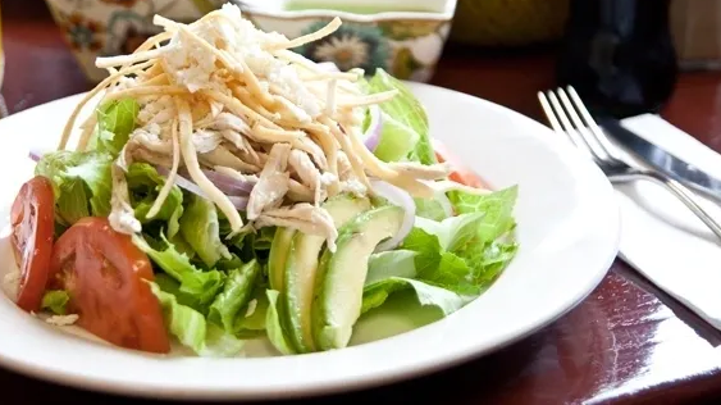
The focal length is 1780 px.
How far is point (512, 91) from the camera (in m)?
0.95
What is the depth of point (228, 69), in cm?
76.6
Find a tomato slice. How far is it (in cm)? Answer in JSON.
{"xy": [109, 286], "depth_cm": 71.8}
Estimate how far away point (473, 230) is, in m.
0.77
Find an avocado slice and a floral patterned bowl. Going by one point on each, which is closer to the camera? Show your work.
Avocado slice: at (309, 271), depth ≈ 72.8 cm
Floral patterned bowl: at (141, 1), depth ≈ 93.0 cm
Compare the depths: 72.8 < 93.0
Closer to the camera: avocado slice
